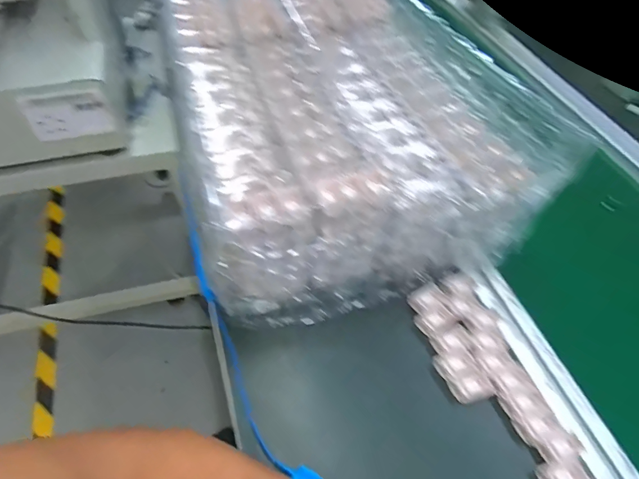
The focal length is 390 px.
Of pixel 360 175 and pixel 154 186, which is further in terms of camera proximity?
pixel 154 186

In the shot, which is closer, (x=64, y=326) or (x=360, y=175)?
(x=360, y=175)

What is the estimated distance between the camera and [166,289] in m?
1.099

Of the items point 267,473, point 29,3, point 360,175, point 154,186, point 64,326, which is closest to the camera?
point 267,473

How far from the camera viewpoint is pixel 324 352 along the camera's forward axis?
1.384ft

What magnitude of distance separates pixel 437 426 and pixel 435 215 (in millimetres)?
209

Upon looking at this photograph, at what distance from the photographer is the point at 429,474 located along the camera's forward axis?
376 millimetres

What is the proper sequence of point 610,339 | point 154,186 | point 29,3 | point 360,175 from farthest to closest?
point 154,186 > point 29,3 > point 610,339 > point 360,175

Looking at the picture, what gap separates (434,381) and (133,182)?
1265 millimetres

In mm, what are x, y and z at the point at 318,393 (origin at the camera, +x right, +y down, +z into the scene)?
(-2, 167, 416)

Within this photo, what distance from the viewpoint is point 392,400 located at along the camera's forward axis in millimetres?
406

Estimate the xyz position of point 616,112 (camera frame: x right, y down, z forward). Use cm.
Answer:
(51.6, -22.2, 74.0)

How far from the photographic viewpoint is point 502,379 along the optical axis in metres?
0.401

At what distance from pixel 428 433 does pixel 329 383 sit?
0.107m

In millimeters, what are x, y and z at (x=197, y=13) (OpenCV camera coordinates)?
(-177, -325, 553)

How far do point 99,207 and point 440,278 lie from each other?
1.308 metres

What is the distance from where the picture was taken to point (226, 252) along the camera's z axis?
0.325 metres

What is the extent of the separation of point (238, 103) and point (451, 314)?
33.9cm

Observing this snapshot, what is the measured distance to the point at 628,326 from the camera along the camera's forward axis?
478mm

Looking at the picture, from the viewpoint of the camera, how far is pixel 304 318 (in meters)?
0.421

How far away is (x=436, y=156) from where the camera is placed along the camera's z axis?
424 mm

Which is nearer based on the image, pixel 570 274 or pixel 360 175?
pixel 360 175

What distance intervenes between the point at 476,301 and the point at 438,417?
0.133 m
